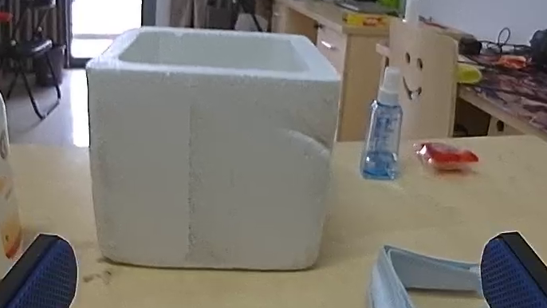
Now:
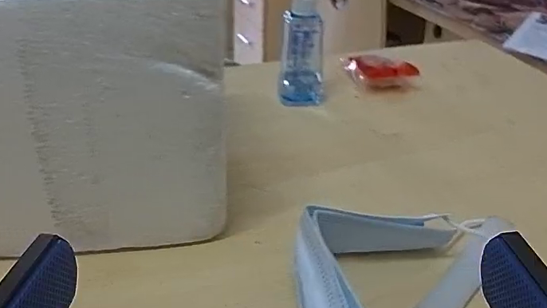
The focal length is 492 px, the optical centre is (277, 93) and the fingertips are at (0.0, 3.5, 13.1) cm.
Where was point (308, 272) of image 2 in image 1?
[380, 292]
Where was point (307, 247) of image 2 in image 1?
[380, 274]
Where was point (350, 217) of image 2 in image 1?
[415, 257]
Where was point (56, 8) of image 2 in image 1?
[222, 83]
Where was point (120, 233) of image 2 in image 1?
[235, 256]
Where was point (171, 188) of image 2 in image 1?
[283, 226]
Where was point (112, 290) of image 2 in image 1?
[224, 298]
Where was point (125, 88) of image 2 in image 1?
[264, 147]
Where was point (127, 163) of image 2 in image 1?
[255, 203]
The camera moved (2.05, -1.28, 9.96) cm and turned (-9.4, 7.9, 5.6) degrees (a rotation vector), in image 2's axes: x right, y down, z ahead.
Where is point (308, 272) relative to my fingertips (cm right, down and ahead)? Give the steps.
Match in image 1: (380, 292)
Lens distortion: too large to triangulate
Estimated depth: about 23.9 cm
Right of the camera: about 1.6 cm
Down from the camera: about 9.1 cm
Offset = (right, down, depth) - fingertips = (1.6, 9.1, 23.9) - (0.0, 3.5, 13.1) = (1.6, 5.6, 10.8) cm
Between the fingers? no
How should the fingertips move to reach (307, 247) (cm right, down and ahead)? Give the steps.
Match in image 1: (380, 274)
Lens distortion: too large to triangulate
Estimated depth: about 24.8 cm
Right of the camera: about 1.6 cm
Down from the camera: about 8.1 cm
Offset = (right, down, depth) - fingertips = (1.6, 8.1, 24.8) - (0.0, 3.5, 13.1) = (1.6, 4.6, 11.7) cm
Between the fingers? no
